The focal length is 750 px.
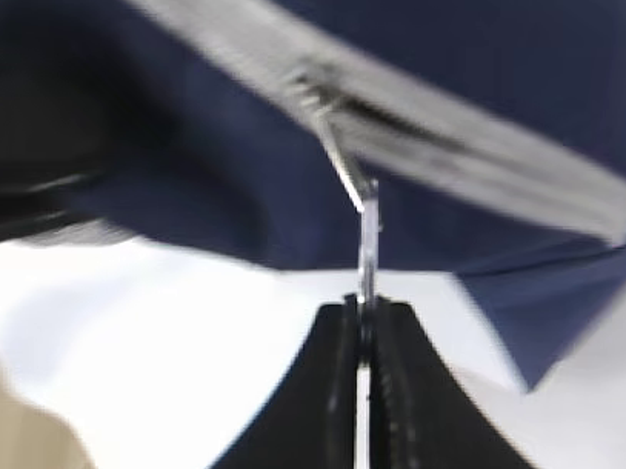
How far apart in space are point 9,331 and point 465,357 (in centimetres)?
26.1

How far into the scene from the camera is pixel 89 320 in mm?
409

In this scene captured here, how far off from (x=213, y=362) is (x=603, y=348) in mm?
179

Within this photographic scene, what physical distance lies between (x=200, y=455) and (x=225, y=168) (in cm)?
23.1

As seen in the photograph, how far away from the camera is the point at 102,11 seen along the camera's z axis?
0.140 metres

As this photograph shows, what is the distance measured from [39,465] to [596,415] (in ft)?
4.037

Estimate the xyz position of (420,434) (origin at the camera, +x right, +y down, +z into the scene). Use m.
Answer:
(0.011, 0.021, 0.081)

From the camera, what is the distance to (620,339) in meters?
0.278

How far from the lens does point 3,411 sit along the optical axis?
140.3cm

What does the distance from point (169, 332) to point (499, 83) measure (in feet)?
0.876

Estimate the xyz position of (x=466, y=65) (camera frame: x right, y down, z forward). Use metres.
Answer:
(0.030, -0.033, 0.145)

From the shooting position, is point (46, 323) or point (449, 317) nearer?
point (449, 317)

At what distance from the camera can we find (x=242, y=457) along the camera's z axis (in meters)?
0.079

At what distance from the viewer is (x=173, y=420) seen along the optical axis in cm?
36.8

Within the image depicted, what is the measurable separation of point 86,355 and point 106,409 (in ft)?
0.105

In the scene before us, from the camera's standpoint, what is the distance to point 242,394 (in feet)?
1.160

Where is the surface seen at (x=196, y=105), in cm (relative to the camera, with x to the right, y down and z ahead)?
(-2.3, -2.5, 14.8)

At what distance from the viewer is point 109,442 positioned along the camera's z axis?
38.3 centimetres

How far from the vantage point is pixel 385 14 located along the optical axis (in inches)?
5.25
